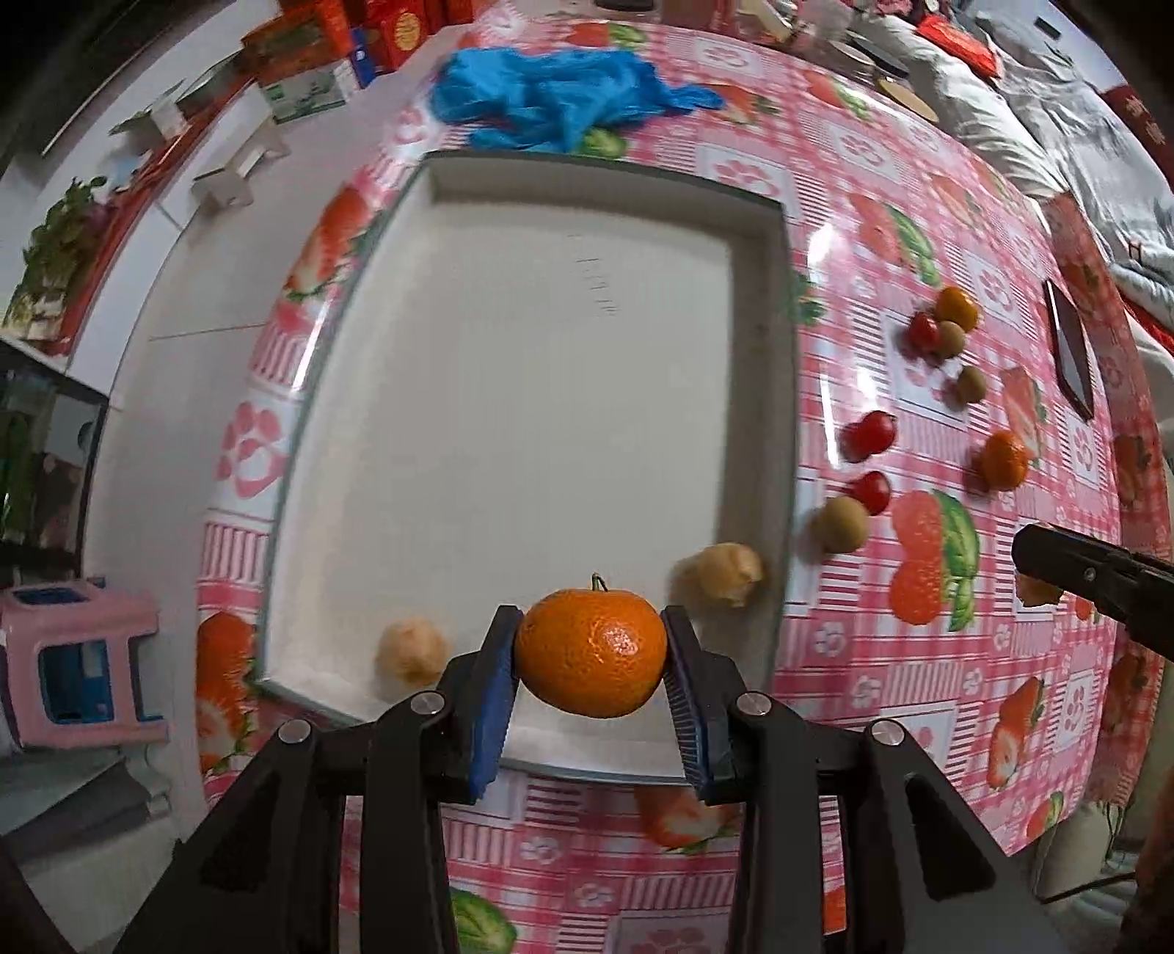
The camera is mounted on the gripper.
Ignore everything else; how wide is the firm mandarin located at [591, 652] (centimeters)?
3.4 cm.
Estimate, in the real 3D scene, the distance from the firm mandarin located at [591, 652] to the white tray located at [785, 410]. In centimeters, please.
14.3 cm.
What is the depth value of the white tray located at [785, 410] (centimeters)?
18.3 cm.
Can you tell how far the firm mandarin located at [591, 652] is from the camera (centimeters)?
9.3 cm.
